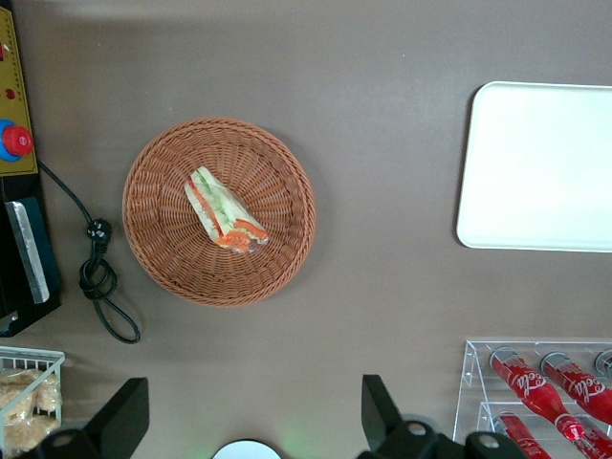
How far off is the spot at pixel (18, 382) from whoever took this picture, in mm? 643 mm
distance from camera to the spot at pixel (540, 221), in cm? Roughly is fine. 62 cm
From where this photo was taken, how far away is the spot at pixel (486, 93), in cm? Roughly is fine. 58 cm
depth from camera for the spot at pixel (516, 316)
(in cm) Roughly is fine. 66 cm
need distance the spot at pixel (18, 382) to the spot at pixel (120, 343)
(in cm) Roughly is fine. 18 cm
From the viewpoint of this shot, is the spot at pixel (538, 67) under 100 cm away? yes
